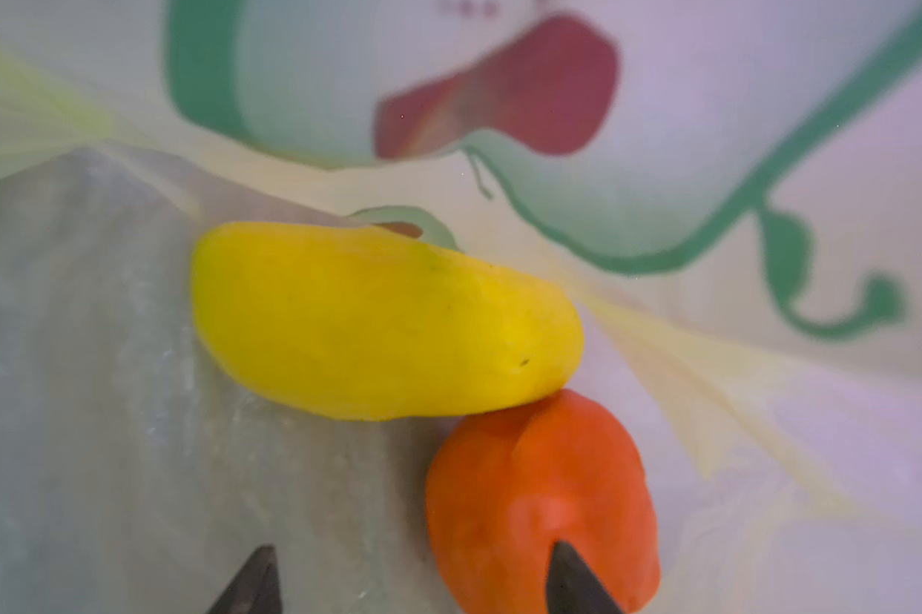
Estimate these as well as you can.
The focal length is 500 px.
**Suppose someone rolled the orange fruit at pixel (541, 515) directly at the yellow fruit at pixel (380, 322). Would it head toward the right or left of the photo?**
Left.

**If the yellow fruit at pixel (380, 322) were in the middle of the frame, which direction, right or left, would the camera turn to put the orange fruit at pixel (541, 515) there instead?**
Right.

